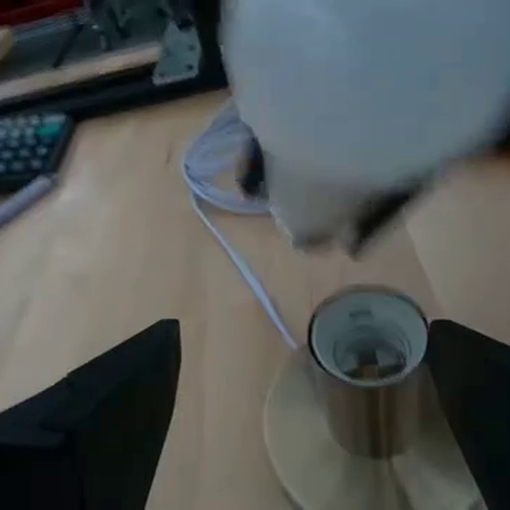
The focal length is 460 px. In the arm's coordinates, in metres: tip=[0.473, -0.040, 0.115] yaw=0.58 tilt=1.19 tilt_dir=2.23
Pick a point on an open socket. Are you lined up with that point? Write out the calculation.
Open socket: at (367, 361)
Going straight down, the gripper lands at: (338, 494)
Offset right in the image ≈ 0.017 m
Offset up in the image ≈ 0.020 m
Image right, in the arm's axes = (cos(yaw), sin(yaw)) = (cos(0.58), sin(0.58)) = (0.836, 0.548)
Image up, in the arm's axes = (-sin(yaw), cos(yaw)) = (-0.548, 0.836)
Move = offset right × image right + offset up × image up = 0.017 × (0.836, 0.548) + 0.020 × (-0.548, 0.836) = (0.003, 0.026) m
New position = tip + move = (0.473, -0.040) + (0.003, 0.026) = (0.476, -0.014) m
Length of the move = √(0.003² + 0.026²) = 0.026 m
Lined up (within 0.02 m)? 0.026 ≥ 0.02, so no
